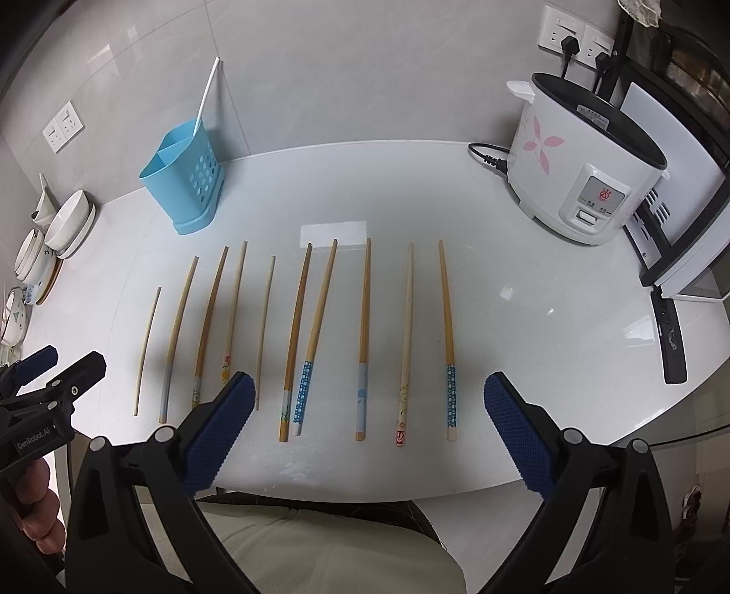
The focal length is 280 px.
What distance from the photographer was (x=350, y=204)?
15.49 inches

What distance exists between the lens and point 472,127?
0.437 meters

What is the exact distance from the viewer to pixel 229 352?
0.961 feet

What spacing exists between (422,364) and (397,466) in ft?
0.357

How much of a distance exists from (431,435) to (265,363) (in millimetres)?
191

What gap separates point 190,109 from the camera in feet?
1.147

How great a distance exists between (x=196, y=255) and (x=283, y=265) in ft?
0.506

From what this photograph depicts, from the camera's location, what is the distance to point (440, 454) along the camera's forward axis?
240 millimetres

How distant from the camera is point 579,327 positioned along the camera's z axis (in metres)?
0.292

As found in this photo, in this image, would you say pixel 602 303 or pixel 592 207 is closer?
pixel 592 207

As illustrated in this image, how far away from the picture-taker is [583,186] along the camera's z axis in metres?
0.250

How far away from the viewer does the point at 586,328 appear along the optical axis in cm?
29.1

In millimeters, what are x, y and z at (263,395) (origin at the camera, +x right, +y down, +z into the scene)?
(-115, 104, 272)

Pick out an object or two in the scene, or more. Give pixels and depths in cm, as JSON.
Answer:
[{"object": "blue-dotted chopstick", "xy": [449, 338], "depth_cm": 29.5}]

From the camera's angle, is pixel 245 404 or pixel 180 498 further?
pixel 245 404

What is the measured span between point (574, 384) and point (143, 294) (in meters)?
0.616

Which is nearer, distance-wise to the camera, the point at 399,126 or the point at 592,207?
the point at 592,207

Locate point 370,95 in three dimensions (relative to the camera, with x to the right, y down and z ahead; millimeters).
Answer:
(-1, -340, 385)
